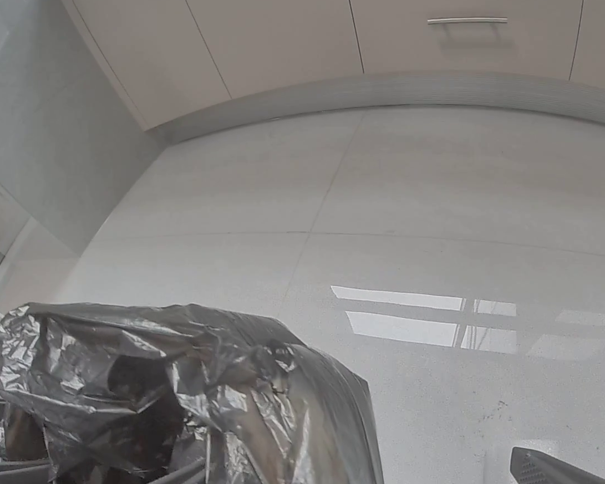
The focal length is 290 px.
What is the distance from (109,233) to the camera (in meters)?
0.821

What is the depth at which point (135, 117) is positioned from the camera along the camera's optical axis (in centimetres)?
96.3

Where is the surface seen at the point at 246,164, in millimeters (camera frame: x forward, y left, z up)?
(743, 142, 195)

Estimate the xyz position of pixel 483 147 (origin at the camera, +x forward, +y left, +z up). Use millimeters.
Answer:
(502, -344, 205)

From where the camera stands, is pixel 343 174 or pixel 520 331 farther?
pixel 343 174

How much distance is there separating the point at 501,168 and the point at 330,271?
36.6 centimetres

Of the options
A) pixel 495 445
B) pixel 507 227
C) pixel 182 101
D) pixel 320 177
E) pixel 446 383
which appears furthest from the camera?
pixel 182 101

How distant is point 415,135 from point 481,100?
0.689 feet

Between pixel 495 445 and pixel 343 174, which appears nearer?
pixel 495 445

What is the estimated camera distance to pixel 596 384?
0.180 meters

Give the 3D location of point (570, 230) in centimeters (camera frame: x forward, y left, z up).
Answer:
(31.9, -39.2, 4.1)

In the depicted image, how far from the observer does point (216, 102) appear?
0.837m

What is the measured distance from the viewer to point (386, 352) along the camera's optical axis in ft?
1.011

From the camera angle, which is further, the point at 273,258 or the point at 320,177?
the point at 320,177

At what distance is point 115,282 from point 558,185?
0.929 metres

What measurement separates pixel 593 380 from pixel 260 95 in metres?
0.927

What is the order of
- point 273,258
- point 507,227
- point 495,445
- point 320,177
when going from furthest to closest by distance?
point 320,177 > point 273,258 > point 507,227 > point 495,445

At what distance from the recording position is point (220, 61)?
72.9 centimetres

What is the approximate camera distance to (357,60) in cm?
61.4

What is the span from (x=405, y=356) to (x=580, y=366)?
8.34 inches

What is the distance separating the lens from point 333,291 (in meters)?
0.394

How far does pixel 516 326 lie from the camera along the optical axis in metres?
0.265

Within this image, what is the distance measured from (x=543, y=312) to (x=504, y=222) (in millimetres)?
160
